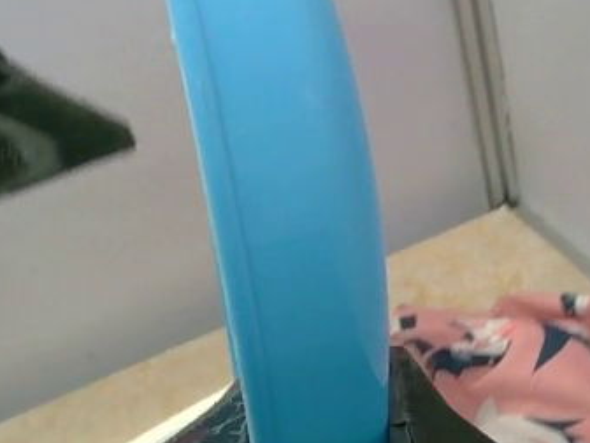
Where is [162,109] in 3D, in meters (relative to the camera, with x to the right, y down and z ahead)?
(-0.128, -0.109, 0.767)

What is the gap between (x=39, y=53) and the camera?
71.4 centimetres

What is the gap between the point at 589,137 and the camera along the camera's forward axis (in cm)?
69.7

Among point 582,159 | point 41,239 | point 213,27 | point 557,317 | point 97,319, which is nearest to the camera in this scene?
point 213,27

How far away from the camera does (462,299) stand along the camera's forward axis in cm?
75.5

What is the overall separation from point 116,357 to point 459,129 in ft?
1.541

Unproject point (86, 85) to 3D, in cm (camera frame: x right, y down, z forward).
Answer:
(-19.3, -12.7, 73.7)

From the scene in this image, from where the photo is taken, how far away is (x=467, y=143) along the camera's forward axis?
87.8cm

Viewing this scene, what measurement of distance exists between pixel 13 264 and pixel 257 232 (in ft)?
2.512

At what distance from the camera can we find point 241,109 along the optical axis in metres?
0.083

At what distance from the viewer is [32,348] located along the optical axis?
84.4 cm

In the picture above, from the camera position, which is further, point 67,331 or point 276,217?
point 67,331

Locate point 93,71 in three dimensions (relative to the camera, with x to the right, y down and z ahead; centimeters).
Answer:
(-18.4, -13.8, 72.7)

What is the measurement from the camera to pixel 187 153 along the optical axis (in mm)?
793

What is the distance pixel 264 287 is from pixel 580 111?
2.208ft

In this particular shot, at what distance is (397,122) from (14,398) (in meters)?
0.525

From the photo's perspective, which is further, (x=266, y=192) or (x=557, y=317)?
(x=557, y=317)

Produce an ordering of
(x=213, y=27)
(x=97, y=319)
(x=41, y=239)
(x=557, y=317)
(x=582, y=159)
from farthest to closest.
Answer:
(x=97, y=319) → (x=41, y=239) → (x=582, y=159) → (x=557, y=317) → (x=213, y=27)

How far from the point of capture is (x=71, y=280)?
821 mm

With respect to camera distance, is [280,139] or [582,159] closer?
[280,139]

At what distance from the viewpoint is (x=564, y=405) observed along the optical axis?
507 mm

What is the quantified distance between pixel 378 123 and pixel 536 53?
0.186 m

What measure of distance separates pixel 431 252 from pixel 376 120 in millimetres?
157
